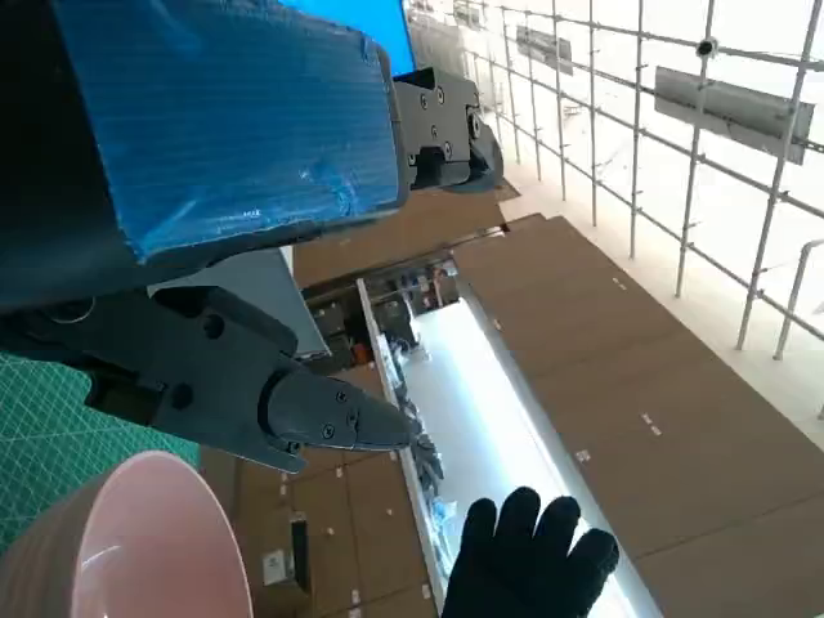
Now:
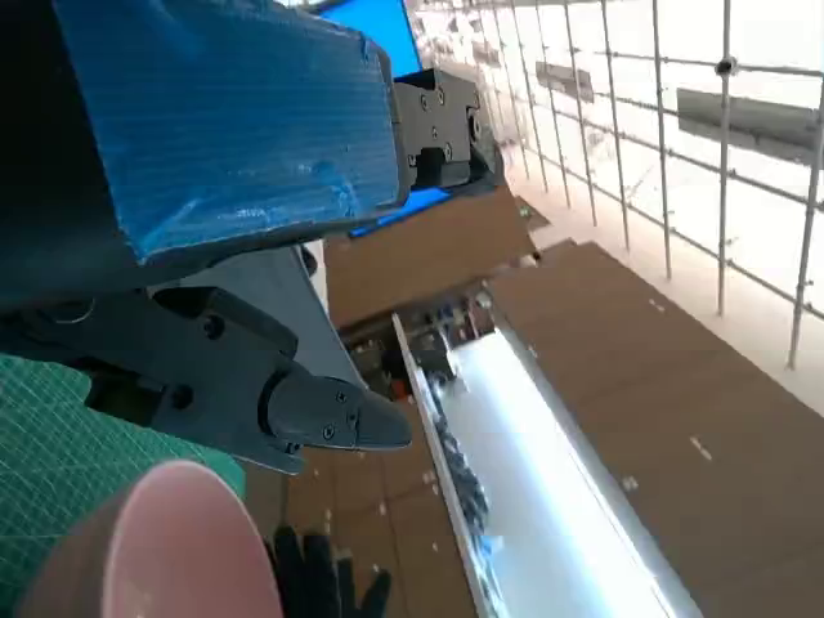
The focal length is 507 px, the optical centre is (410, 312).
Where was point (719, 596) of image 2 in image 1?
[657, 563]
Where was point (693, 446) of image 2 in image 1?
[644, 422]
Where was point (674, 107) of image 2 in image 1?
[651, 85]
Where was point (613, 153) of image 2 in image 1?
[587, 128]
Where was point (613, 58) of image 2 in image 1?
[595, 29]
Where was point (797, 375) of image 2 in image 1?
[744, 356]
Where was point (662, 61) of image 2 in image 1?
[644, 36]
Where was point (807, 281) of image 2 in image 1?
[762, 268]
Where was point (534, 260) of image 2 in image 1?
[503, 232]
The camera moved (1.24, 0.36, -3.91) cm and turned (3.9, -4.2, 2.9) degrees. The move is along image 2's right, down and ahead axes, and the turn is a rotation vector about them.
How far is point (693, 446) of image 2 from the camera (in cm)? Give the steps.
Same point in image 1: (644, 422)
Lens distortion: small
Corrected for the turn = (644, 422) rotated by (-3.9, 4.2, -2.9) degrees = (702, 450)
Parallax in x = 702 - 693 = 9 px, too small to triangulate
Depth by eye ≈ 212.3 cm
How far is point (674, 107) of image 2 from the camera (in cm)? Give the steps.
Same point in image 1: (651, 85)
Lens distortion: small
Corrected for the turn = (651, 85) rotated by (-3.9, 4.2, -2.9) degrees = (679, 105)
Parallax in x = 679 - 674 = 5 px, too small to triangulate
Depth by eye ≈ 302.2 cm
